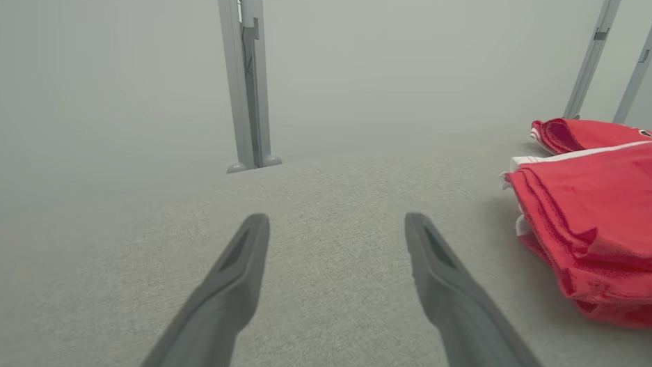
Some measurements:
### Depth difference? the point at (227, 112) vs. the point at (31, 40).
16 cm.

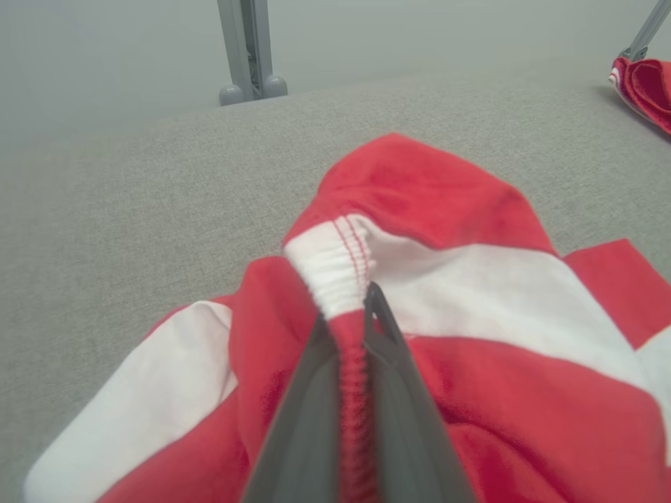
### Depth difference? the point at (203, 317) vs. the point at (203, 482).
3 cm.

